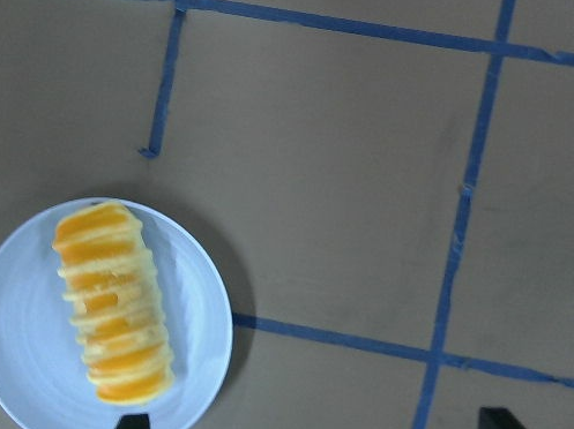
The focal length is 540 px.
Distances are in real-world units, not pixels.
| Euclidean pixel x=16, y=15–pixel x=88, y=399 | 31.7 centimetres |
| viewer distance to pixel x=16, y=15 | 43.1 centimetres |
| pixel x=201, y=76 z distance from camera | 42.4 centimetres |
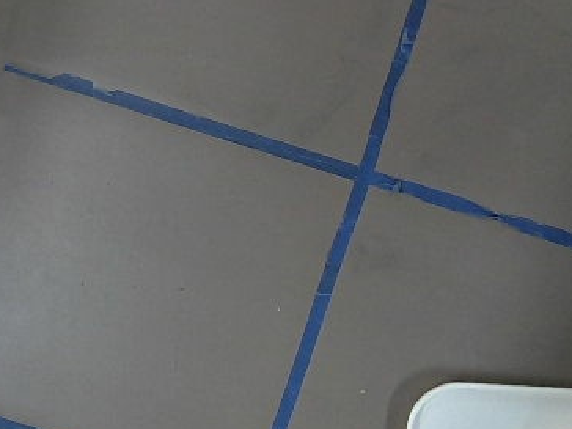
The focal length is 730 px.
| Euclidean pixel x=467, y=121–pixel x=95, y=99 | 24.8 centimetres |
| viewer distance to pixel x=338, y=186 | 49.7 centimetres |
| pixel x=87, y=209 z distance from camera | 48.9 centimetres |
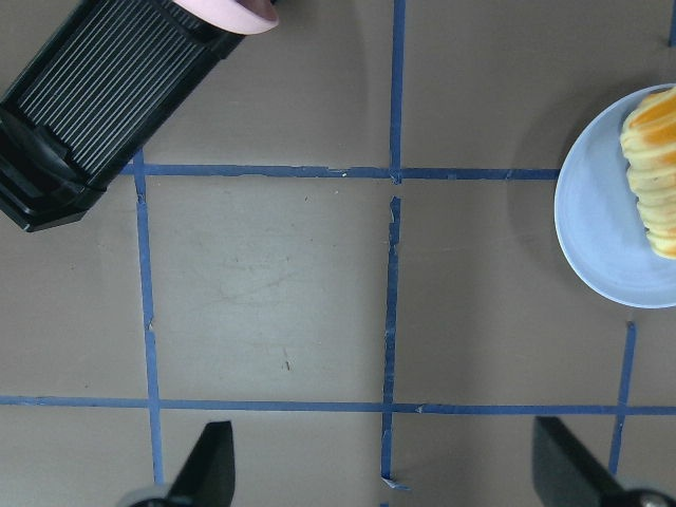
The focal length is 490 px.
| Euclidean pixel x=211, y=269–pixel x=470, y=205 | 26.0 centimetres |
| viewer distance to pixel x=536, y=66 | 44.4 centimetres |
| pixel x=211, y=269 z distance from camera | 48.5 centimetres |
